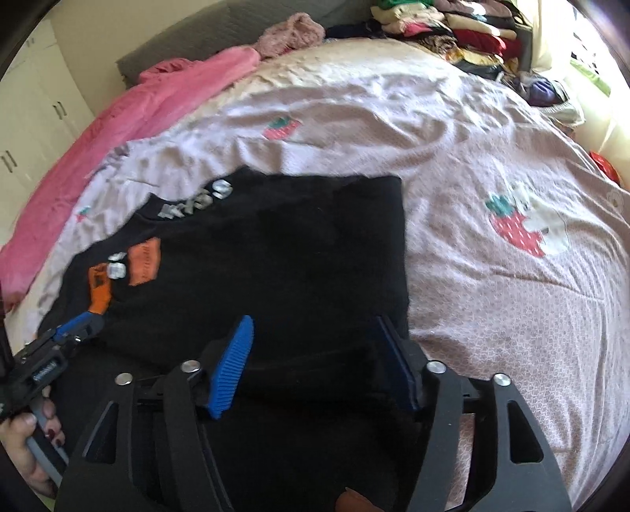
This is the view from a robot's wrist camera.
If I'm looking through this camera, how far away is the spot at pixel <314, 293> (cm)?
14.8

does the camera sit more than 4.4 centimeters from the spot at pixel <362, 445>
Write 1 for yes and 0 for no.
1

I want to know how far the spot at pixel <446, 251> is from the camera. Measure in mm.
152

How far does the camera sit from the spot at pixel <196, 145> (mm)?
317

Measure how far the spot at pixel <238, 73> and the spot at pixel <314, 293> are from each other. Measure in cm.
96.6

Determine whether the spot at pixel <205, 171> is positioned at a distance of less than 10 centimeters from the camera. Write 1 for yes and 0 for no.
0

